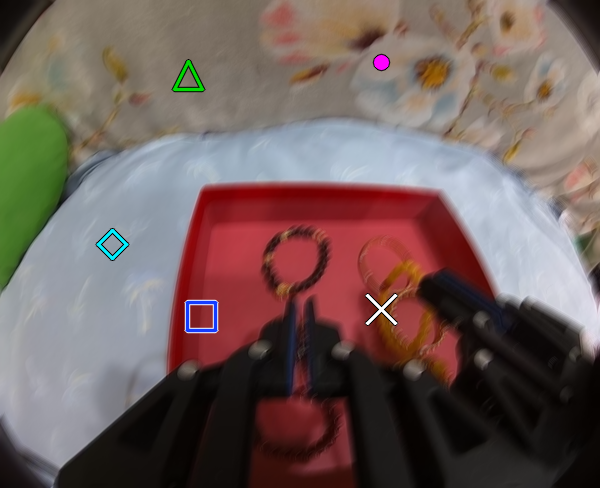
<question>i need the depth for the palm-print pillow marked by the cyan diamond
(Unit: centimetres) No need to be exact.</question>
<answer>Roughly 18 centimetres.</answer>
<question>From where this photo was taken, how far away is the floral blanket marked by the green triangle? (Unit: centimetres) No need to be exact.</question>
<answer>About 23 centimetres from the camera.</answer>
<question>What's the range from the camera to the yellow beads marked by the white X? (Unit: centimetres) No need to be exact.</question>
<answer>I'd estimate 17 centimetres.</answer>
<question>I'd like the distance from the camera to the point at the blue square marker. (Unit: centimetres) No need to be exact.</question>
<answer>About 16 centimetres.</answer>
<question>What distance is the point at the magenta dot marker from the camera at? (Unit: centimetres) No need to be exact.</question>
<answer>It's about 24 centimetres away.</answer>
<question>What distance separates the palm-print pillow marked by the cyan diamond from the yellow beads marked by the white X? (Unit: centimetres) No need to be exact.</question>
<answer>Around 27 centimetres, point to point.</answer>
